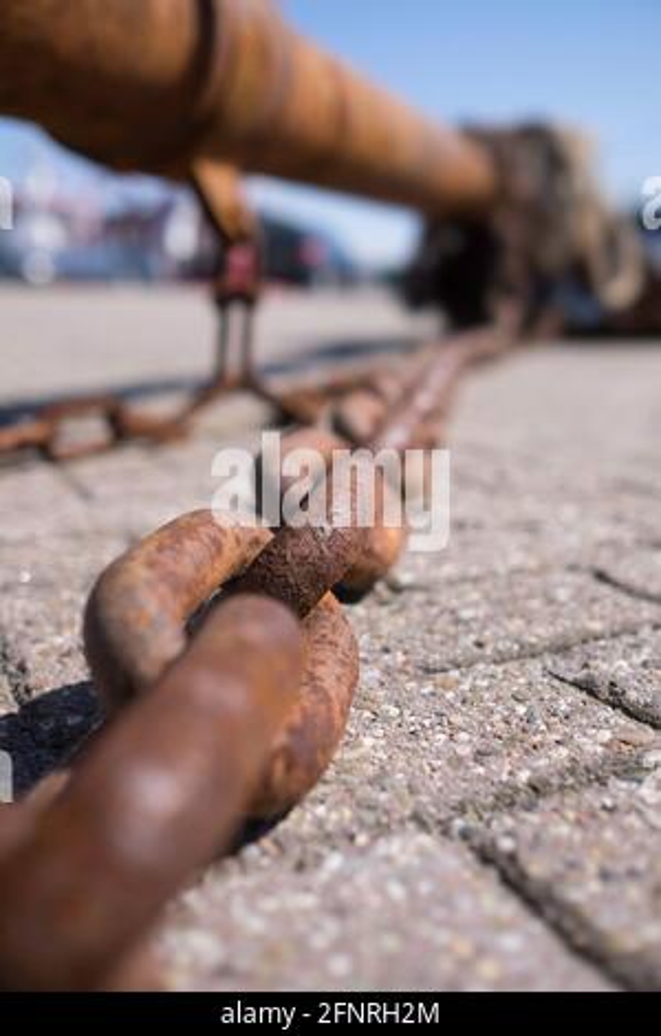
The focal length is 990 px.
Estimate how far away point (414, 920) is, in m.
0.252
